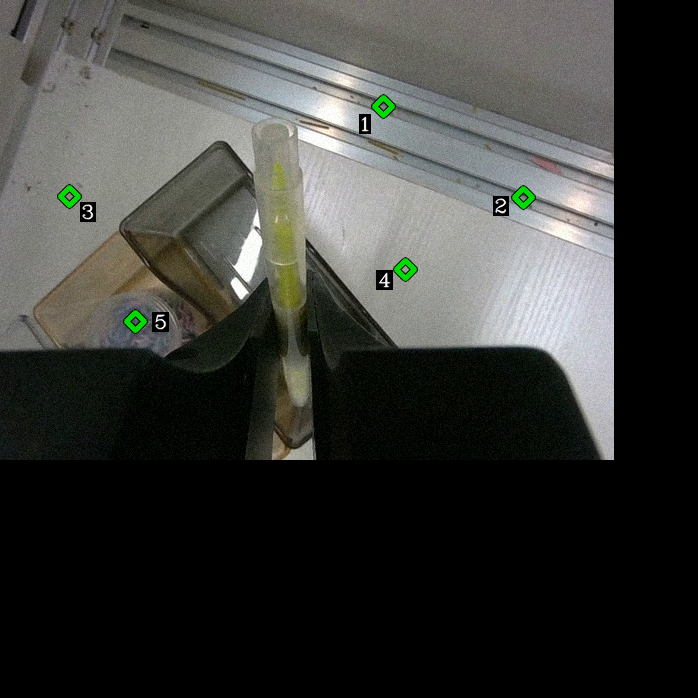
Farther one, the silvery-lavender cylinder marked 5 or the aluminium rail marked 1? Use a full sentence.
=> Of the silvery-lavender cylinder marked 5 and the aluminium rail marked 1, the one farther from the camera is the aluminium rail.
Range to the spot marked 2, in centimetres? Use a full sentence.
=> In camera coordinates, the spot marked 2 has a depth of 26.3 centimeters.
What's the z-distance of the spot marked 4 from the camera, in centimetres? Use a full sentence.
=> Relative to the camera, the spot marked 4 sits at a depth of 26.5 centimeters.
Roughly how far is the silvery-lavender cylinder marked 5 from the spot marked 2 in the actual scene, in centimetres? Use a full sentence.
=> The Euclidean distance from the silvery-lavender cylinder marked 5 to the spot marked 2 measures 27.1 centimeters.
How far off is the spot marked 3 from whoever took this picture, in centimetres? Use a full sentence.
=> Relative to the camera, the spot marked 3 sits at a depth of 29.9 centimeters.
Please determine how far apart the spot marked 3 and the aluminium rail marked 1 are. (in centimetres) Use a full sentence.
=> Measured in 3D, the distance from the spot marked 3 to the aluminium rail marked 1 is 25.5 centimeters.
